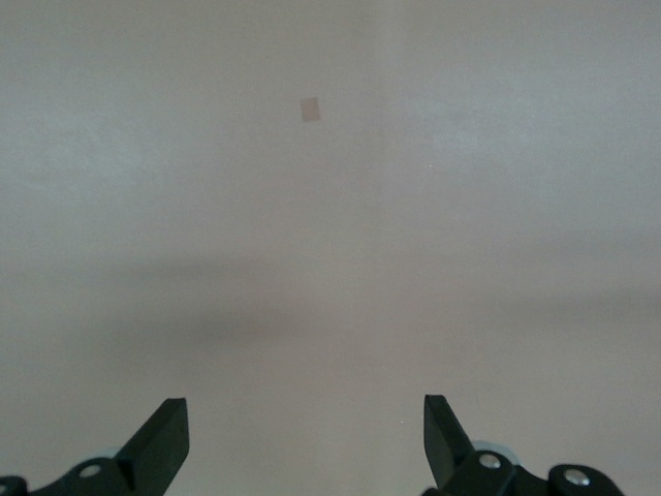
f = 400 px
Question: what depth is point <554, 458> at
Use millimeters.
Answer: Roughly 613 mm.

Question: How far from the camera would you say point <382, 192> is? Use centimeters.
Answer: Approximately 54.6 cm.

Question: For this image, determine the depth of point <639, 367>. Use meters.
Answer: Close to 0.585 m.

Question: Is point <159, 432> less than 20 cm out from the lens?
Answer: yes

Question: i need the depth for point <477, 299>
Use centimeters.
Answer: 57.0 cm from the camera.

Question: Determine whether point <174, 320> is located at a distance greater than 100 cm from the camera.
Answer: no

